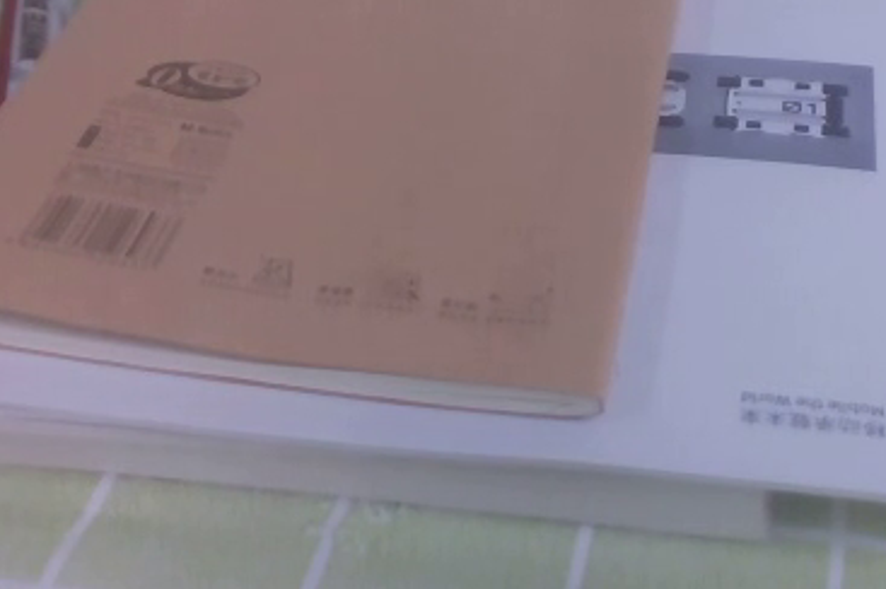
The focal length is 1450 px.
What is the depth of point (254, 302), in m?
0.284
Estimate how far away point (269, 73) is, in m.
0.340
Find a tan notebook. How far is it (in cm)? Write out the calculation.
Pixel: (331, 143)
Opposite edges: (30, 78), (648, 155)
Span in the image = √((648 - 30)² + (155 - 78)²) = 623 px
Physical span ≈ 14.0 cm
Distance from the camera = focal length · physical span / span in the image = 1450 · 14.0 / 623 = 32.6 cm
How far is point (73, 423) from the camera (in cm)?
27.7
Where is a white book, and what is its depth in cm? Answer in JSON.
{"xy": [807, 348], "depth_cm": 28.7}
